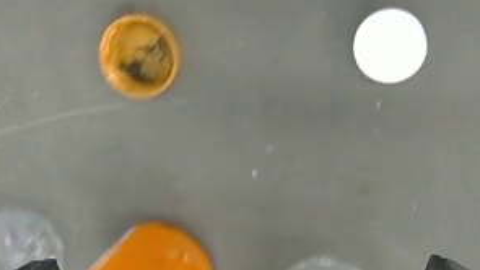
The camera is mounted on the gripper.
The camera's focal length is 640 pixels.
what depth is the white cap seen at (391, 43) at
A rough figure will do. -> 28 cm
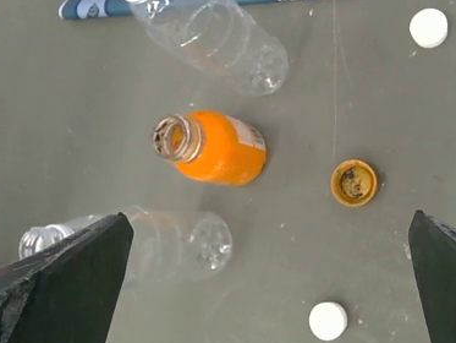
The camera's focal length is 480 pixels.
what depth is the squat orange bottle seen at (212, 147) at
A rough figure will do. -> 40 cm
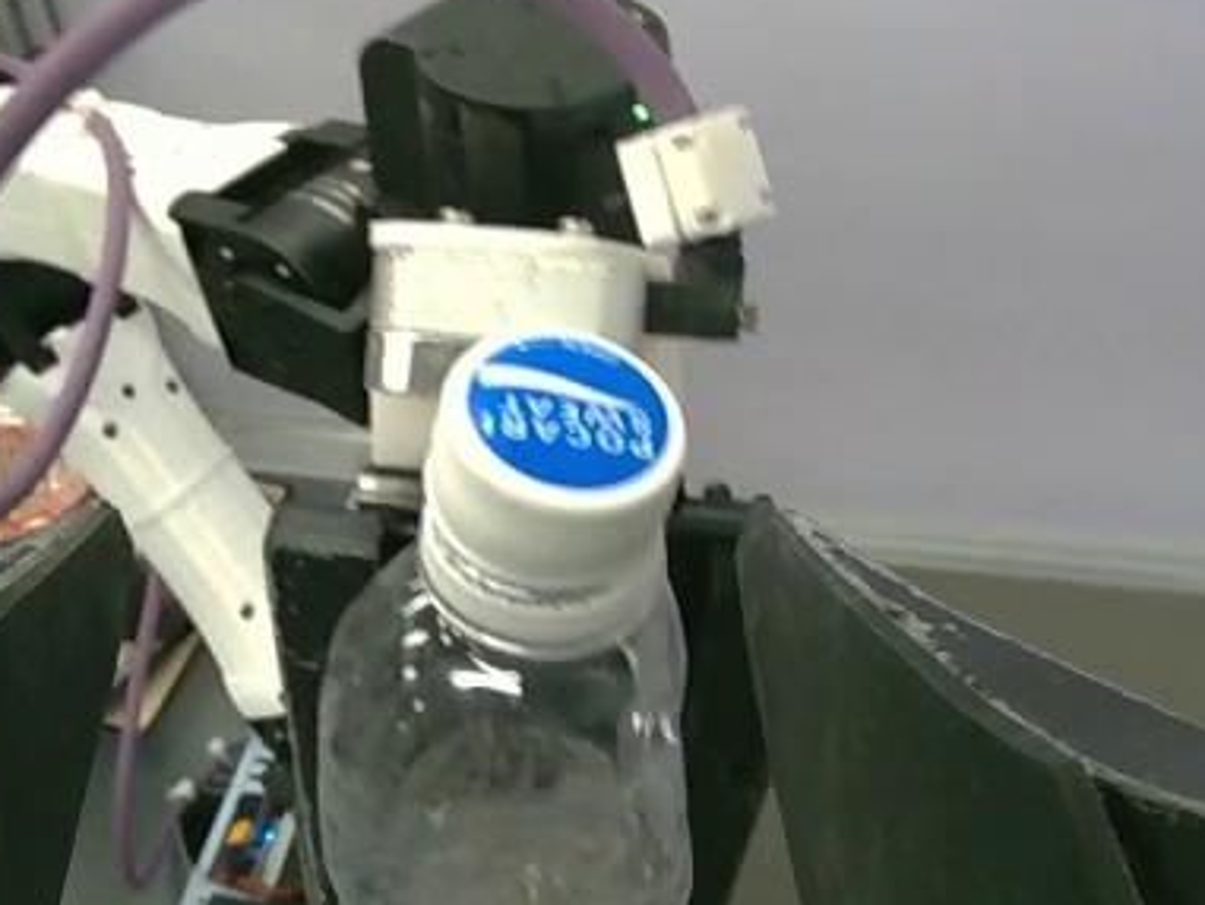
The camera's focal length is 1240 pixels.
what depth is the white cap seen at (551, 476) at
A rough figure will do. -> 14 cm
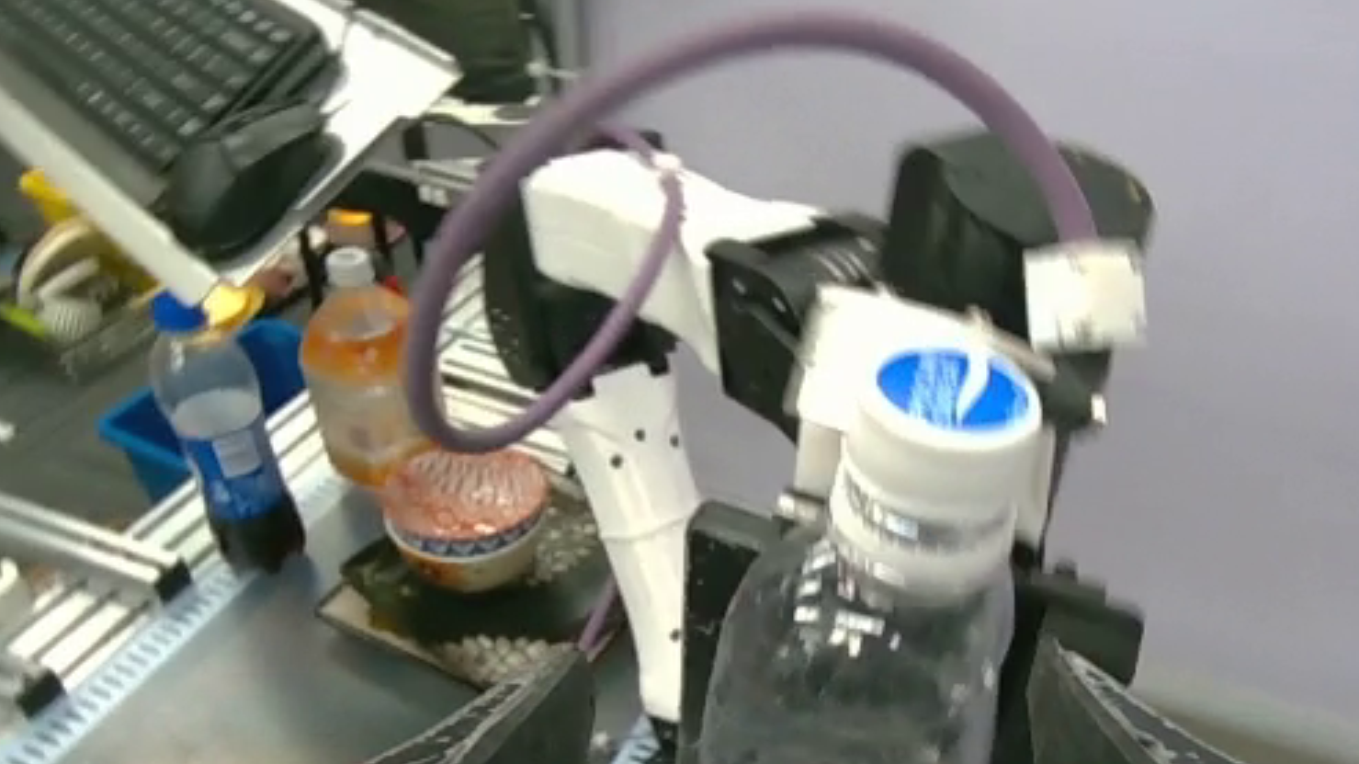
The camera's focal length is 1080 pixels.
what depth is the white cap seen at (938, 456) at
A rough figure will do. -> 16 cm
